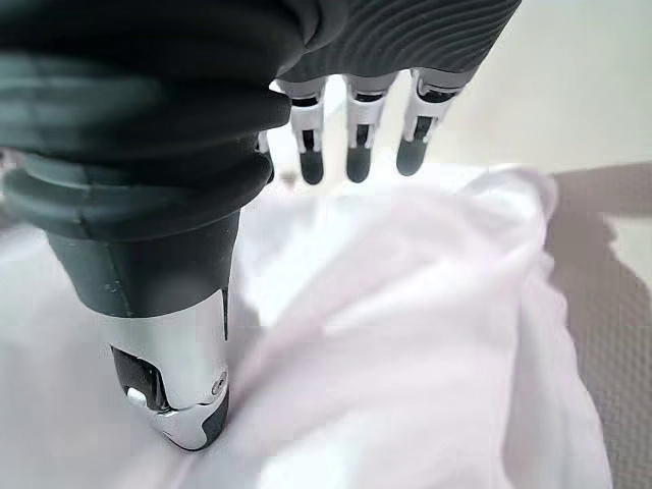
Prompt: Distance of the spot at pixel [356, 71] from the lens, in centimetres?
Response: The spot at pixel [356, 71] sits about 10.1 centimetres away.

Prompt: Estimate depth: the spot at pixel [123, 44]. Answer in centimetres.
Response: Around 3.8 centimetres.

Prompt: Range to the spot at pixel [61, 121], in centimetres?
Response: It's roughly 4.0 centimetres from the lens.

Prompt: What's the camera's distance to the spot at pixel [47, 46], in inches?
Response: Looks like 1.4 inches.

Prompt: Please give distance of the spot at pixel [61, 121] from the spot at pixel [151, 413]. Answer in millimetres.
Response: ~73 millimetres

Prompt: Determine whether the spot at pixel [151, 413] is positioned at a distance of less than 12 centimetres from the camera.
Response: Yep.

